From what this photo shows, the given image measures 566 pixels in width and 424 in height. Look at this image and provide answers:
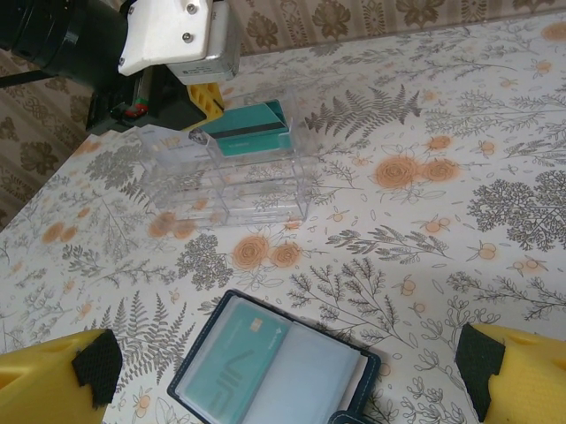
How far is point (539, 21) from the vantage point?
41.7 centimetres

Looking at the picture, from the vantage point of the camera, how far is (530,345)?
7.5cm

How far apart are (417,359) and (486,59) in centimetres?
36.4

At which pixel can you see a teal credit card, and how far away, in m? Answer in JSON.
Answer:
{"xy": [252, 128], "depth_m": 0.364}

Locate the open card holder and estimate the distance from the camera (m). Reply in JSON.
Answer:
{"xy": [275, 372], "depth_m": 0.266}

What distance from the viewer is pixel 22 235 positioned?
55.4 cm

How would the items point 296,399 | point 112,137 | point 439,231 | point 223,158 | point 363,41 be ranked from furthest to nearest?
1. point 112,137
2. point 363,41
3. point 223,158
4. point 439,231
5. point 296,399

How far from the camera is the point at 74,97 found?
0.727 meters

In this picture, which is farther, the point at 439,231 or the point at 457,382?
the point at 439,231

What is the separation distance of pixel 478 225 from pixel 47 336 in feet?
1.546

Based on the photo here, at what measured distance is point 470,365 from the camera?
88 millimetres

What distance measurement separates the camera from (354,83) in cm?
47.7

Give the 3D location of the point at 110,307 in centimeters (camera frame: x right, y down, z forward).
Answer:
(-19.8, 10.9, 38.7)

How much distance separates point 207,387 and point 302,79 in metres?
0.439

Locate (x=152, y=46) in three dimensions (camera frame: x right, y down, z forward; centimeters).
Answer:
(-8.2, -10.2, 21.1)

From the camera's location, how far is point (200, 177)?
1.549ft

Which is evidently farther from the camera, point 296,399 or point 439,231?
point 439,231

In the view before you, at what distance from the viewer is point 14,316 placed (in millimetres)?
438

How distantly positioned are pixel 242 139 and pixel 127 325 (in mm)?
233
